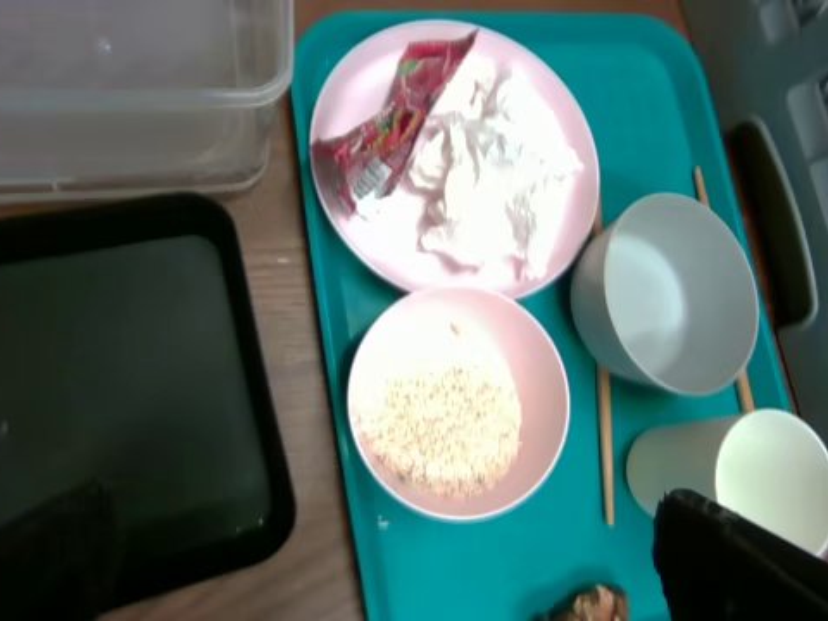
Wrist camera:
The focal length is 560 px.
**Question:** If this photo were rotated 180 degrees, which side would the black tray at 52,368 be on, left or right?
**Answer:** right

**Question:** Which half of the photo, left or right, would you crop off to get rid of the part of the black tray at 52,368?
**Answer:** left

